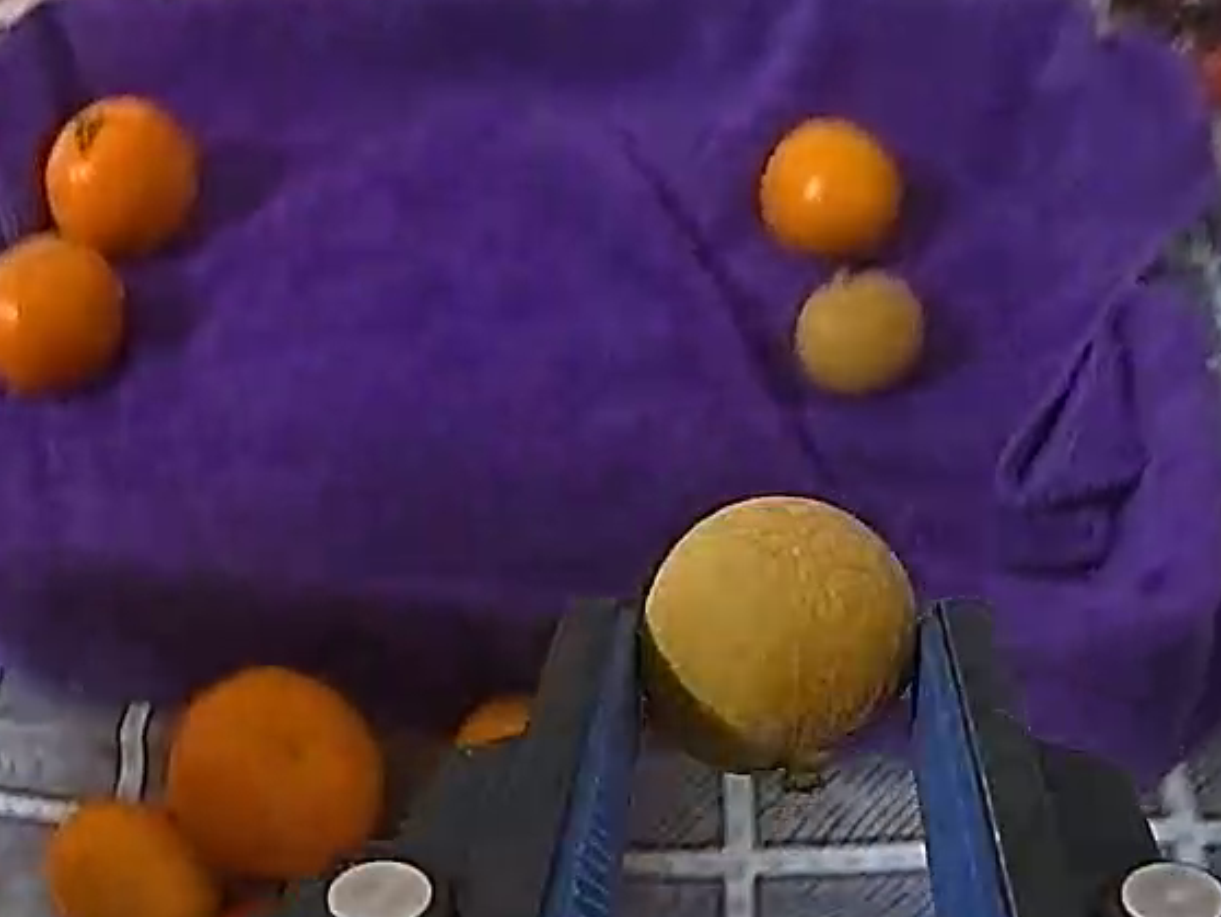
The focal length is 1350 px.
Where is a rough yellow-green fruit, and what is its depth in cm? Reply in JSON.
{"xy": [780, 611], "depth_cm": 11.0}
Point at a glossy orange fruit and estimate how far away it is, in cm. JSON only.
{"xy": [51, 316], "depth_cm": 29.4}
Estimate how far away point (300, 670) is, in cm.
24.3
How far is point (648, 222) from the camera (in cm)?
33.9
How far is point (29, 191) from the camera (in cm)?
34.1
